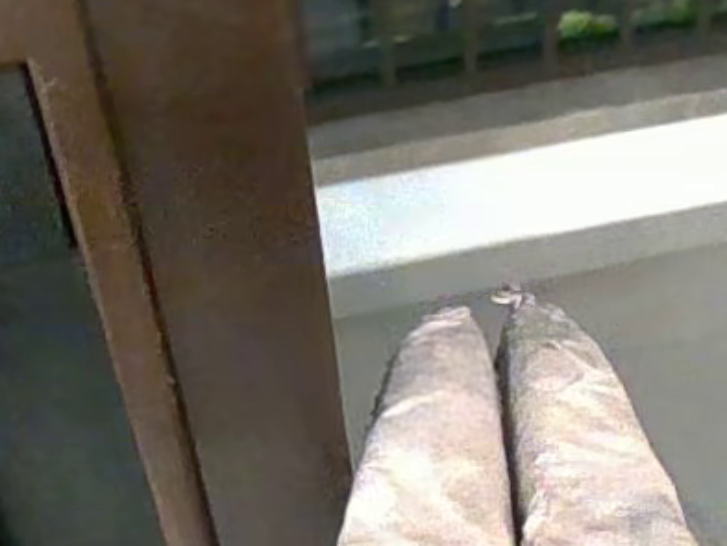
What's the depth to the surface at (485, 148)? (in m) Tell me briefly.
=> About 2.00 metres.
What's the depth to the surface at (378, 224)? (in m) Tell me briefly.
=> About 2.02 metres.
What's the depth to the surface at (694, 124)? (in m) Tell me briefly.
=> About 2.04 metres.
What's the depth to the surface at (672, 252)? (in m) Tell me briefly.
=> About 2.03 metres.
What's the depth to the surface at (376, 260)? (in m) Tell me briefly.
=> About 2.02 metres.
